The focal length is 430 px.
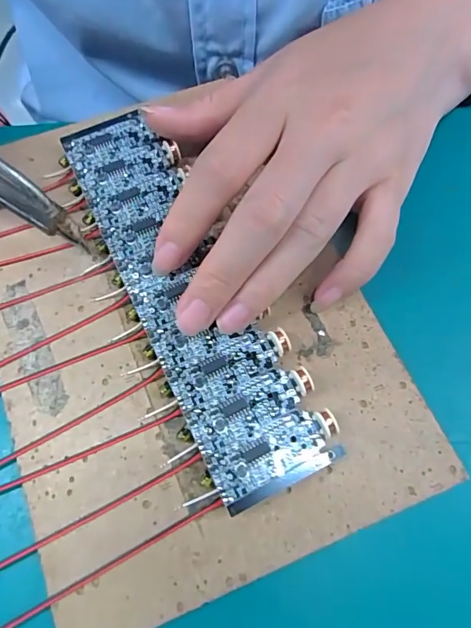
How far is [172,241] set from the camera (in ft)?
0.49

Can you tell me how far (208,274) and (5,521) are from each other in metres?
0.10

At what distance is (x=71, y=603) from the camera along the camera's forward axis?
0.422 ft

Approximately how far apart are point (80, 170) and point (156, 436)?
114mm

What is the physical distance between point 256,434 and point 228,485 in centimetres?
1.8

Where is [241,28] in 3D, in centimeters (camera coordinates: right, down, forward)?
(0.3, -13.1, 19.7)

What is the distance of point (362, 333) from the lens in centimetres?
15.9

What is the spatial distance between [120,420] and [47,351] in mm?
38

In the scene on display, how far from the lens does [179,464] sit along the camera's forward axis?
142 millimetres

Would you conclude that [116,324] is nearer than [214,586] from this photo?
No

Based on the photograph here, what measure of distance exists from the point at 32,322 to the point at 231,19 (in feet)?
0.52

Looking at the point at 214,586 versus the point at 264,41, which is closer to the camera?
the point at 214,586

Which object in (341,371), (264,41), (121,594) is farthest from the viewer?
(264,41)

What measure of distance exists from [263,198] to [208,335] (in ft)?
0.17

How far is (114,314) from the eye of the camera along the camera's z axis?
0.16 meters

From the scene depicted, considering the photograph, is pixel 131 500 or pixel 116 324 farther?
pixel 116 324

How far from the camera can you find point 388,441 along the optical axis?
14.4 cm

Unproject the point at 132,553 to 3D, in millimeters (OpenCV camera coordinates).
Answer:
(-32, 75, 134)

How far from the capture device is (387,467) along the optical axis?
14.1 cm

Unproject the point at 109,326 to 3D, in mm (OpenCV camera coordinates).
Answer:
(-47, 5, 161)

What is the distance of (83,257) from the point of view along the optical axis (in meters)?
0.17

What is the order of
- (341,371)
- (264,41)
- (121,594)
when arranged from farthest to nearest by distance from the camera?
(264,41)
(341,371)
(121,594)

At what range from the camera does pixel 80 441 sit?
14.6 centimetres
